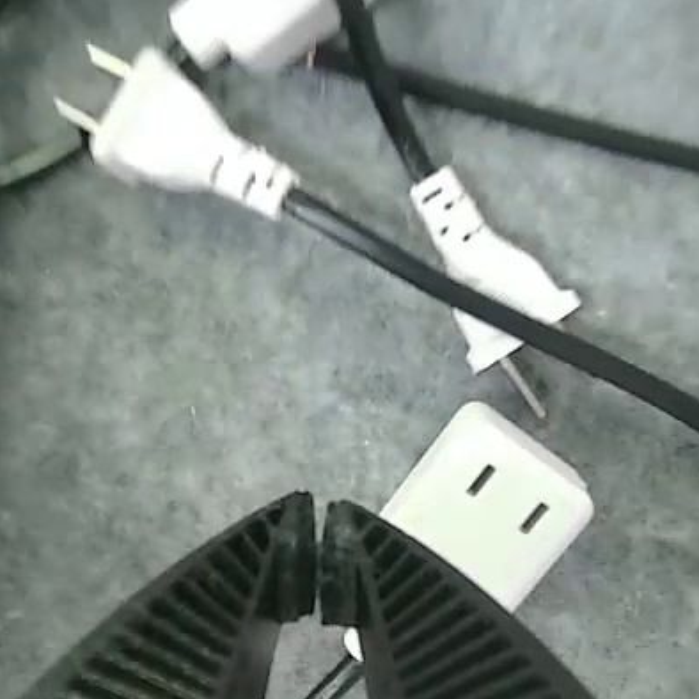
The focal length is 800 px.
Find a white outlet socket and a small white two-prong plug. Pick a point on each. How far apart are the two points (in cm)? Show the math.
White outlet socket: pixel (486, 504), depth ≈ 15.4 cm
Small white two-prong plug: pixel (495, 290), depth ≈ 16.6 cm
Difference in the image plane ≈ 4.3 cm
Depth difference = 16.6 - 15.4 = 1.2 cm
Straight-line distance = √(difference in the image plane² + depth difference²) = √(4.3² + 1.2²) = 4.5 cm
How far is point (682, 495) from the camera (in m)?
0.173
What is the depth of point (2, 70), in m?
0.185
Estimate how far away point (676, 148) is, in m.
0.171
